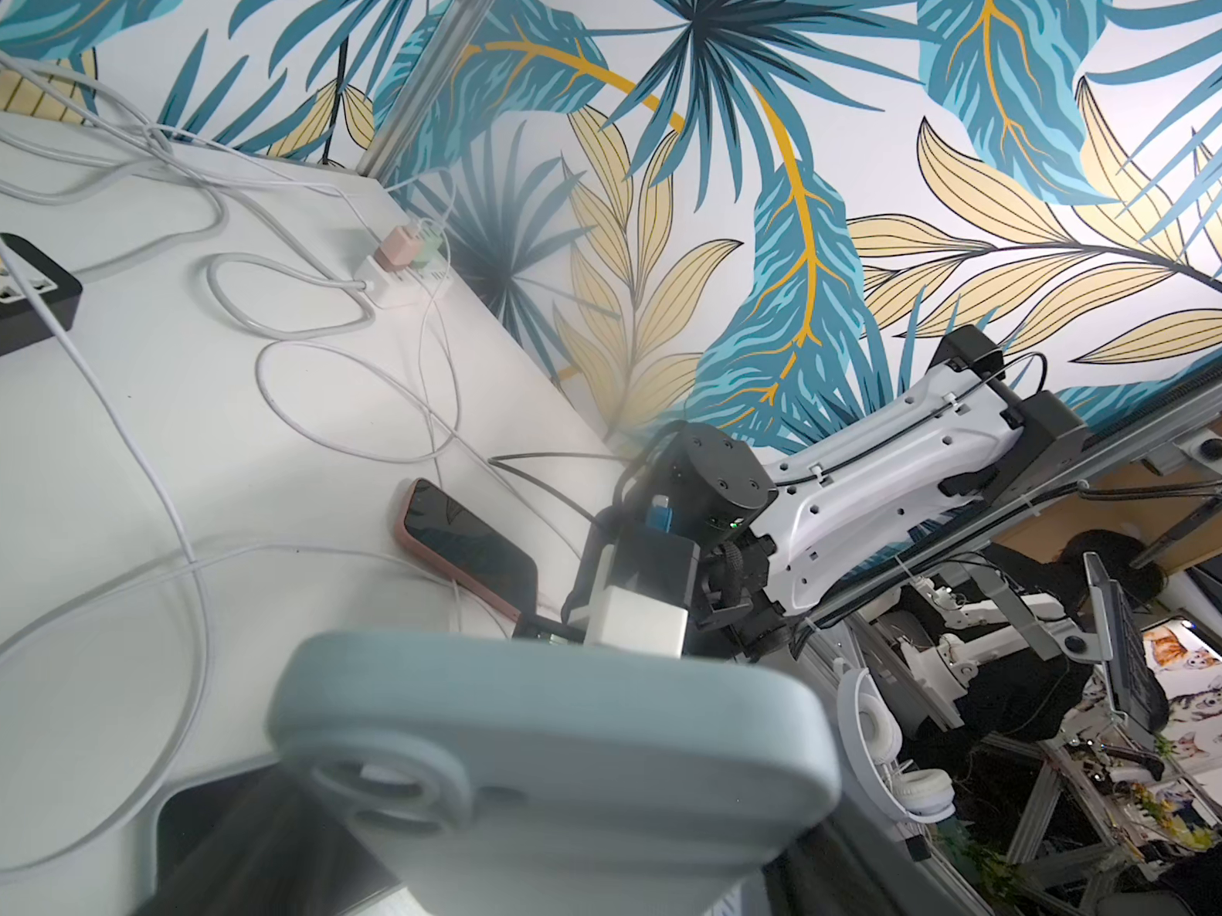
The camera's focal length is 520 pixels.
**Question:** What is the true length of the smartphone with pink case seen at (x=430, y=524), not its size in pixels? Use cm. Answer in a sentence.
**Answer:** Physically, the smartphone with pink case seen at (x=430, y=524) is about 15.0 cm in length.

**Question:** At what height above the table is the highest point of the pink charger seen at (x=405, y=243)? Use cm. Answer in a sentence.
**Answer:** The top of the pink charger seen at (x=405, y=243) is 7.8 cm above the table.

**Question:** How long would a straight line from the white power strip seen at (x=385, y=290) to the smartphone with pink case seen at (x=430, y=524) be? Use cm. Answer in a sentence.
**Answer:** The straight-line distance between the white power strip seen at (x=385, y=290) and the smartphone with pink case seen at (x=430, y=524) is 29.9 cm.

